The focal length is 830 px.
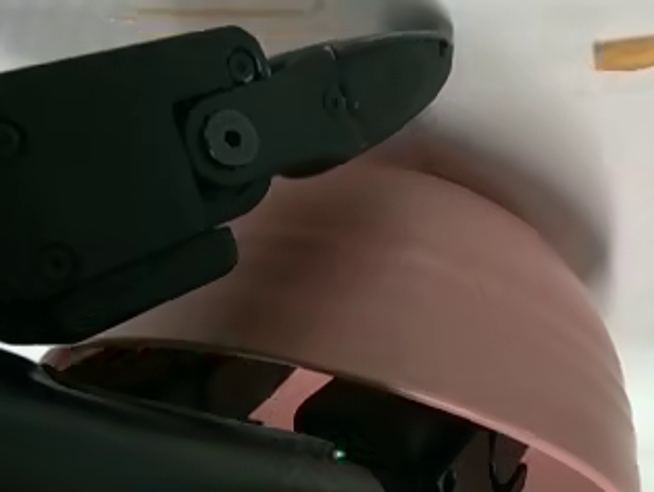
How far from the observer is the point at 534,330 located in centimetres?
12.8

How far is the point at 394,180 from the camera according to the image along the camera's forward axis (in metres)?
0.138

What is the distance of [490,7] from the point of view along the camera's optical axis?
0.438 ft

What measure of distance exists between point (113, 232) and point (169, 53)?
2.1 centimetres

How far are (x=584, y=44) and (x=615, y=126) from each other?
21 mm

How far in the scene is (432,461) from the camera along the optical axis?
0.117 meters

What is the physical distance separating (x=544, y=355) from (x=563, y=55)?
0.051 meters

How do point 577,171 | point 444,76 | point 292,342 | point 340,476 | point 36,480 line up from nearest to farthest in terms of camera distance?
point 36,480 < point 340,476 < point 292,342 < point 444,76 < point 577,171

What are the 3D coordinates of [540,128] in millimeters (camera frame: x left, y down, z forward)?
(-41, -22, 154)

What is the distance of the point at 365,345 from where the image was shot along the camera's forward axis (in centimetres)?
11.3

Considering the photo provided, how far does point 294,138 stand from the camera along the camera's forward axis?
0.105 metres

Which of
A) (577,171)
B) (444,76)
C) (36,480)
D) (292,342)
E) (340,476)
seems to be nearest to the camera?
(36,480)

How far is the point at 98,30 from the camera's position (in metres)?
0.169

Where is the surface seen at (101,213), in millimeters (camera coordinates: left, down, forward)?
(23, -3, 86)

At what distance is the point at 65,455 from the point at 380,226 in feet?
0.236

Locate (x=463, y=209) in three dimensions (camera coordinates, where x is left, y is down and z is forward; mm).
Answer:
(-23, -6, 139)

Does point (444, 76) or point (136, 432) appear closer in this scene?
point (136, 432)

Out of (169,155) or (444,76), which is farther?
(444,76)

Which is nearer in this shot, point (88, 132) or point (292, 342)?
point (88, 132)

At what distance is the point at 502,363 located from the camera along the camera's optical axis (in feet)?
0.390

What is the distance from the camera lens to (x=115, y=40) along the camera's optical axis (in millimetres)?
170

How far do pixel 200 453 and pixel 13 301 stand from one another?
0.027m

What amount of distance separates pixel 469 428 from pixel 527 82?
0.063 m
